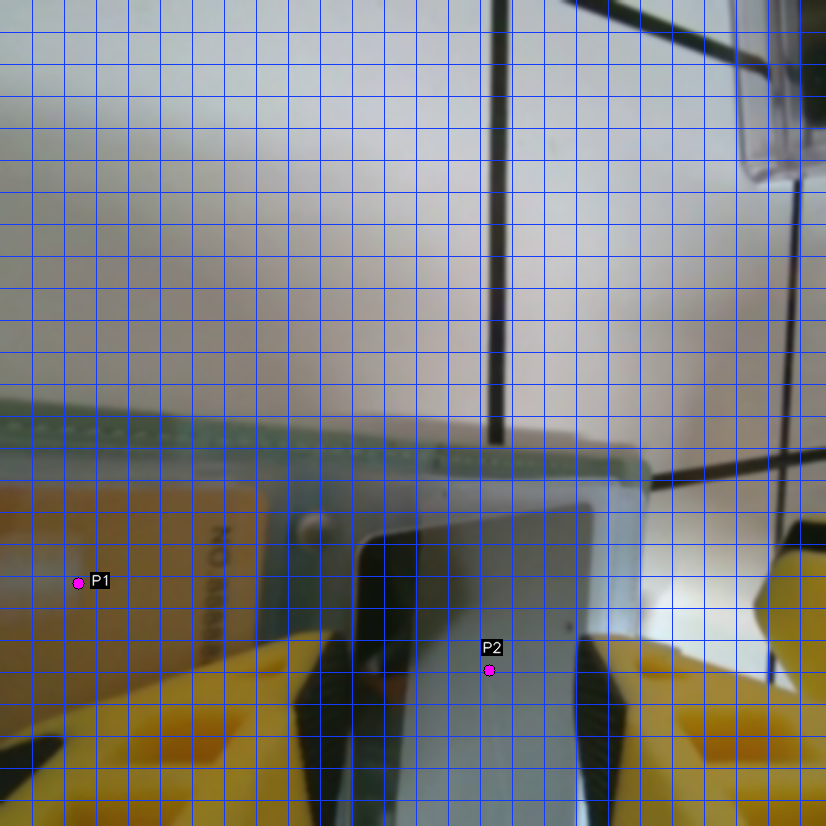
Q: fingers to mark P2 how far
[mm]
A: 39 mm
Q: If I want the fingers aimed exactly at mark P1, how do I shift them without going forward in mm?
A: 48 mm to the left, 16 mm up
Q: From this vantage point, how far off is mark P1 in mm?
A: 84 mm
